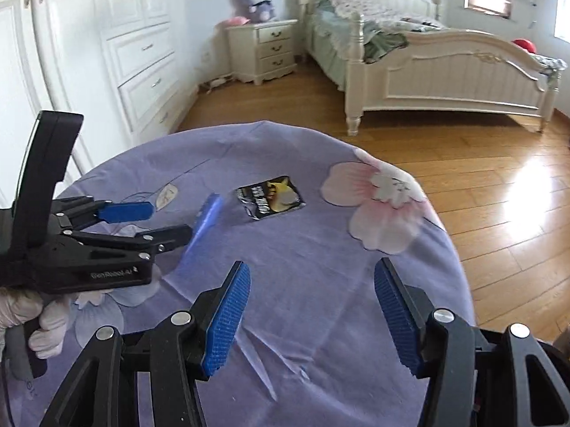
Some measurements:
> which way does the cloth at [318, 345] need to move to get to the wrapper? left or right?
Left
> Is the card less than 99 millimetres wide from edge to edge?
Yes
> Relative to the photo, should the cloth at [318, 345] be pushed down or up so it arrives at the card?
Up
